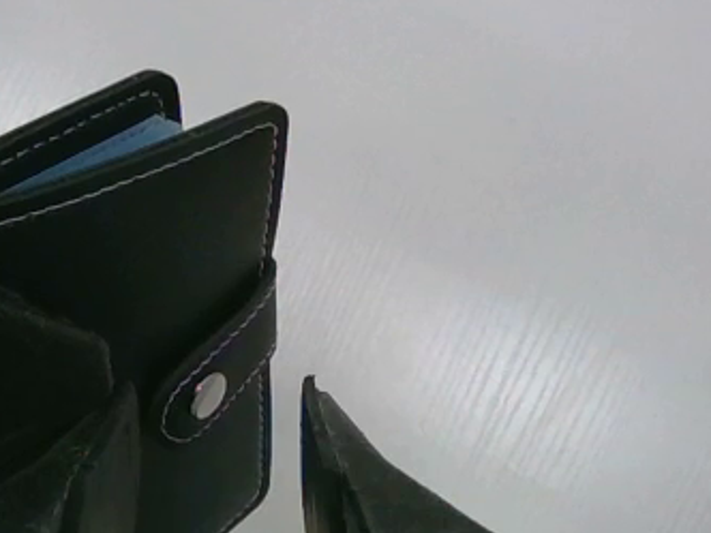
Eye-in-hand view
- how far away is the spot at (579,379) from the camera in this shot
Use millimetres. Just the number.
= 390
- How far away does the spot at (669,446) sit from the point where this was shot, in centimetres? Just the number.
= 39.2
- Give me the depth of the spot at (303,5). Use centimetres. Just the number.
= 39.4
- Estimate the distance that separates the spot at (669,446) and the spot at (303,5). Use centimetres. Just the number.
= 26.0
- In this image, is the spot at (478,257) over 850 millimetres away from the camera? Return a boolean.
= False
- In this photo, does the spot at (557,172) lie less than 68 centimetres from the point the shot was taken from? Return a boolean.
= True
